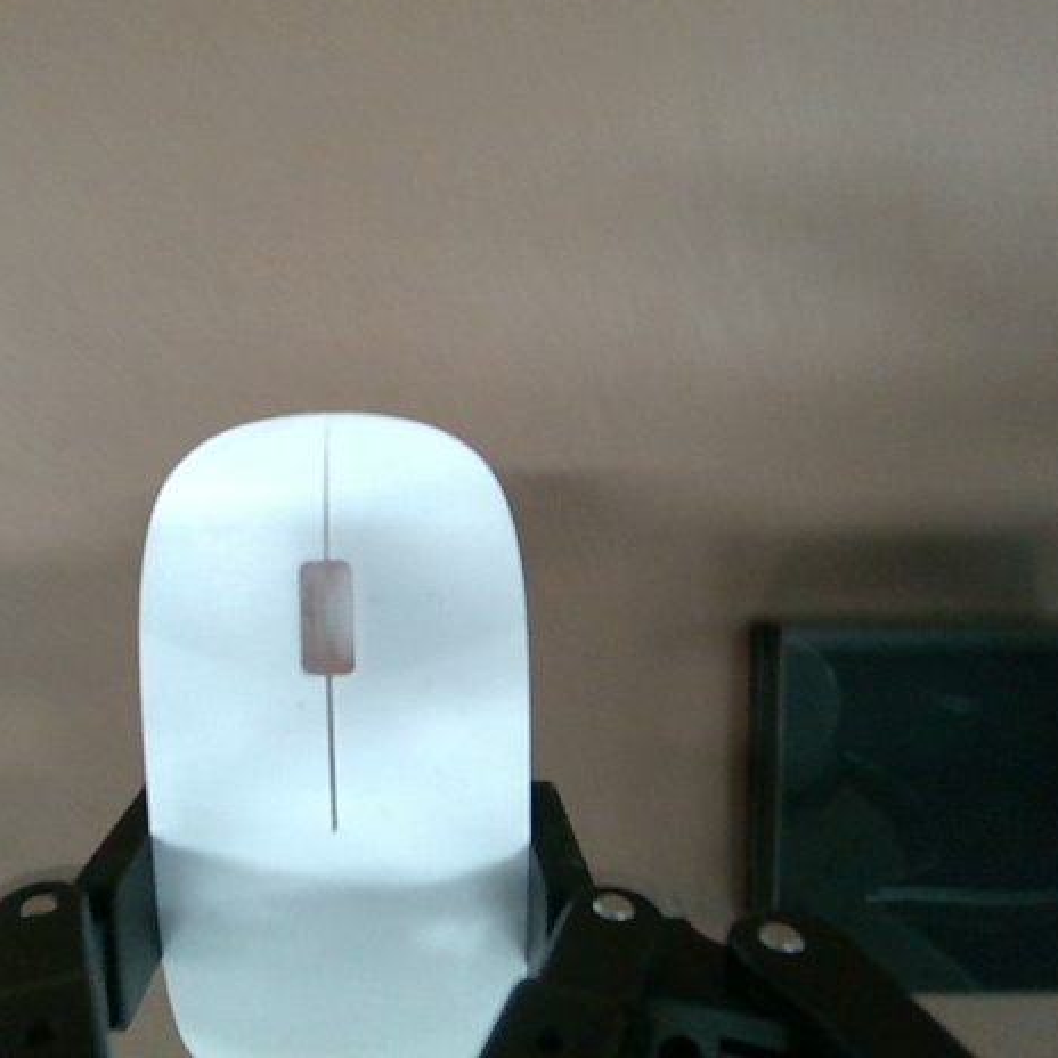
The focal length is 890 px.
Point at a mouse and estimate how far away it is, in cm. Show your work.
Position in the image: (336, 648)
Edges: (145, 739), (528, 732)
Apparent size = sqrt((528 - 145)^2 + (739 - 732)^2) = 383 px
Physical size: about 5.6 cm
Depth = focal length * physical size / apparent size = 890 * 5.6 / 383 = 13.0 cm
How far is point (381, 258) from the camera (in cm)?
20.2
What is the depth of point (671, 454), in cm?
20.5
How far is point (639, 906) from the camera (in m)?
0.115
